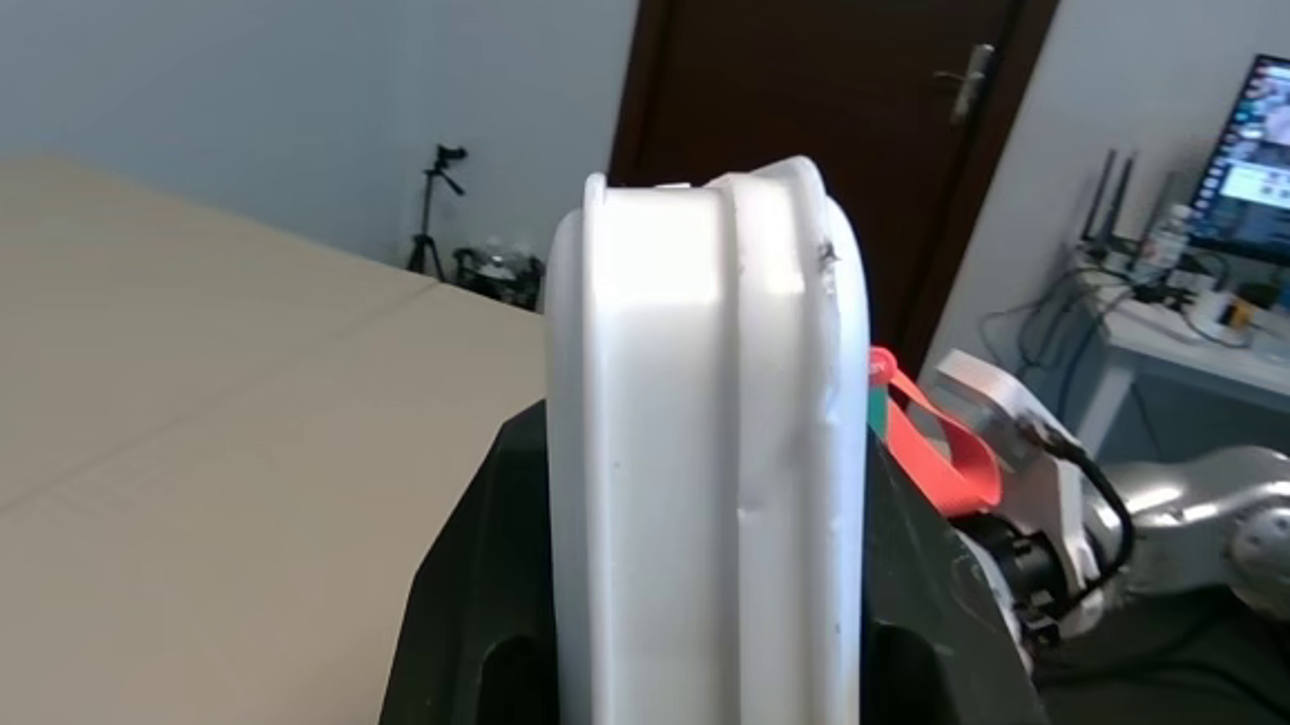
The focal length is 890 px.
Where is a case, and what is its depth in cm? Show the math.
Position in the image: (715, 404)
Opposite edges: (550, 471), (865, 465)
Size in pixels = sqrt((865 - 550)^2 + (471 - 465)^2) = 315 px
Real size: about 2.7 cm
Depth = focal length * real size / size in pixels = 890 * 2.7 / 315 = 7.6 cm
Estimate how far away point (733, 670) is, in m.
0.08
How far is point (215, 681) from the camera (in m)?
0.42
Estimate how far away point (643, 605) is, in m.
0.08
